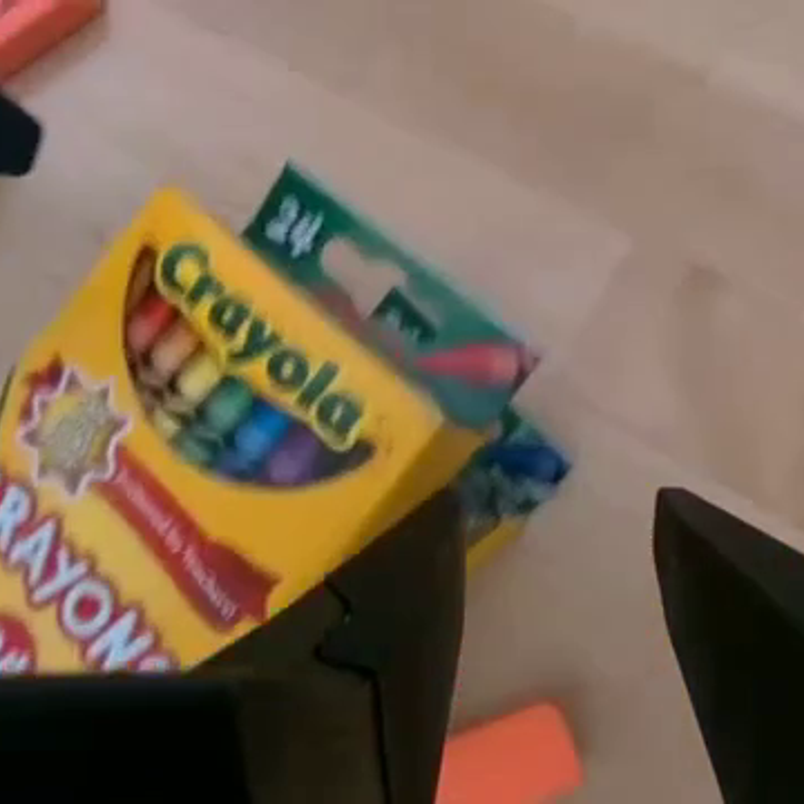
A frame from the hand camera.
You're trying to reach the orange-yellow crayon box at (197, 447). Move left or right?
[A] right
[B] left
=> [B]
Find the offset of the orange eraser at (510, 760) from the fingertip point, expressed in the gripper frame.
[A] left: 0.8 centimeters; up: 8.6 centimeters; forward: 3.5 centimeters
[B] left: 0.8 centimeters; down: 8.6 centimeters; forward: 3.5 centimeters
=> [B]
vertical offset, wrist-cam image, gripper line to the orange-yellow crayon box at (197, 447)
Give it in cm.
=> up: 0.5 centimeters
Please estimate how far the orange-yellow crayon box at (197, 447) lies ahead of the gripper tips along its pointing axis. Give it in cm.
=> 1.5 centimeters
